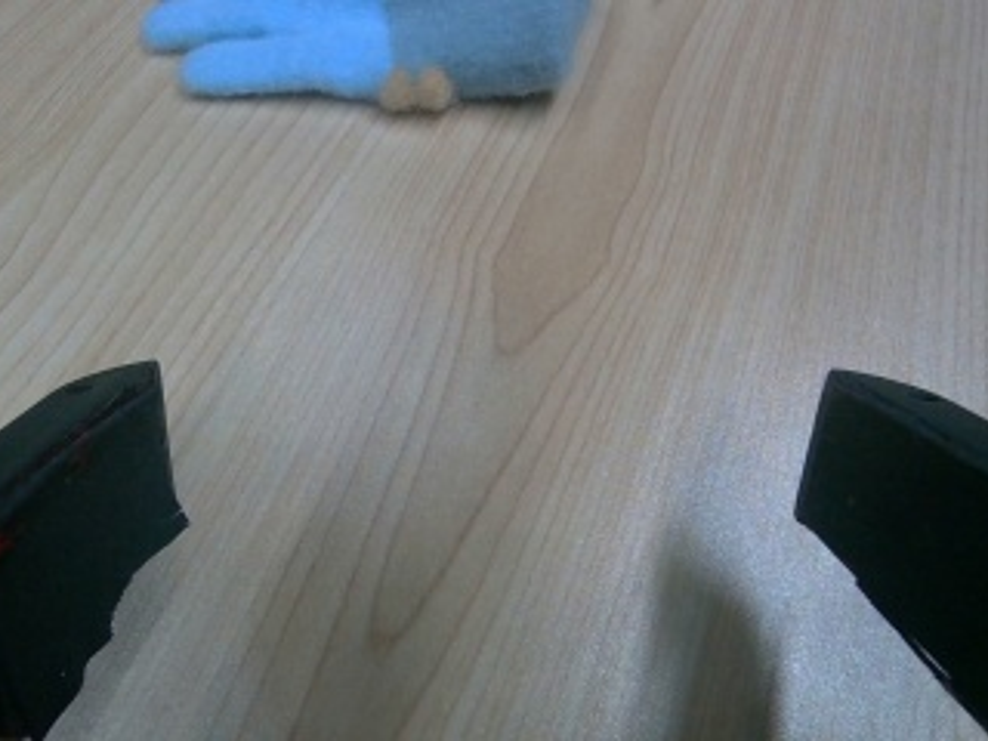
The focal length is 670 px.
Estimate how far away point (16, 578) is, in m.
0.062
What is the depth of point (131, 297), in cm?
14.7
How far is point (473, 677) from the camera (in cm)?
10.2
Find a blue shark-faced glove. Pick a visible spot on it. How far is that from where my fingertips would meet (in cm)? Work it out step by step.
Where the fingertips would meet: pixel (483, 409), depth ≈ 11.2 cm
Blue shark-faced glove: pixel (406, 54), depth ≈ 16.6 cm
Ahead = object depth − fingertip depth = 16.6 − 11.2 = 5.4 cm
Right of the fingertips ≈ -1.4 cm
Down from the fingertips ≈ -8.5 cm
Straight-line distance = √(ahead² + right² + down²) = √(5.4² + (-1.4)² + (-8.5)²) = 10.2 cm
